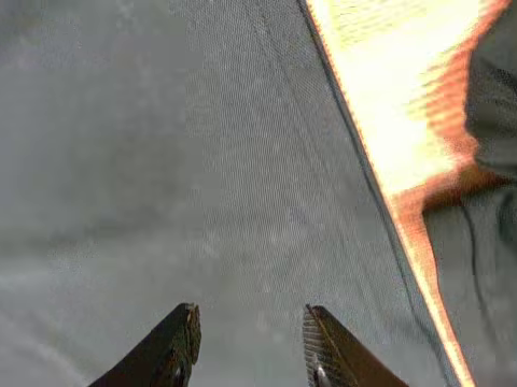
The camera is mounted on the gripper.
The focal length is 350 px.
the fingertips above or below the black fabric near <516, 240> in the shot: below
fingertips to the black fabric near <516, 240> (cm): 11.5
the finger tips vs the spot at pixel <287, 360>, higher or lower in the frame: higher
